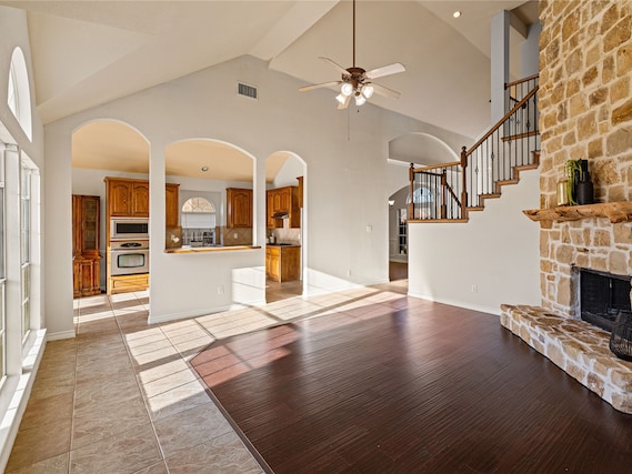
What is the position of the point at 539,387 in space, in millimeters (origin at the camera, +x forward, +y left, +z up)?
(2812, -1948, -1318)

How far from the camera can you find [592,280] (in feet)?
11.7

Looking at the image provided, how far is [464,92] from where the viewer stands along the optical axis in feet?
25.2

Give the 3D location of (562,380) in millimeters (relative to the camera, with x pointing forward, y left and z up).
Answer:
(2930, -2244, -1304)

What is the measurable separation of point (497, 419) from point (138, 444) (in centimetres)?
254

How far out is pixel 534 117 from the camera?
5.45 m

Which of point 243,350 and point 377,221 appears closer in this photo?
point 243,350

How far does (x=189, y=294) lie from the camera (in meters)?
5.13

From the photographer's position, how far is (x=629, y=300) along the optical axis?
311cm

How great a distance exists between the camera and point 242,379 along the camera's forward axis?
10.2ft

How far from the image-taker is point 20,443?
2.25 meters

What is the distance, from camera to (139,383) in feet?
10.0

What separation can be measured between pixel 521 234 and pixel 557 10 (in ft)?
9.34

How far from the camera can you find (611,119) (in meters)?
3.08

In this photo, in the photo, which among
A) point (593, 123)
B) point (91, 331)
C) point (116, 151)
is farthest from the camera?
point (116, 151)

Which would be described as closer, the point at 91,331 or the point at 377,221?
the point at 91,331

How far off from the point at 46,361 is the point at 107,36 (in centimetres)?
333

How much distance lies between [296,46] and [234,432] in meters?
5.58

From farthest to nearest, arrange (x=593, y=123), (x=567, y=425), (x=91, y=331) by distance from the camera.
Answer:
(x=91, y=331) → (x=593, y=123) → (x=567, y=425)

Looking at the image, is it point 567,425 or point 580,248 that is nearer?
point 567,425

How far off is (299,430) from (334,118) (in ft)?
20.0

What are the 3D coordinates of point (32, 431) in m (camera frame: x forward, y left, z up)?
(2.38, 2.03, -1.39)

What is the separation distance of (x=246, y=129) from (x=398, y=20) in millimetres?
3020
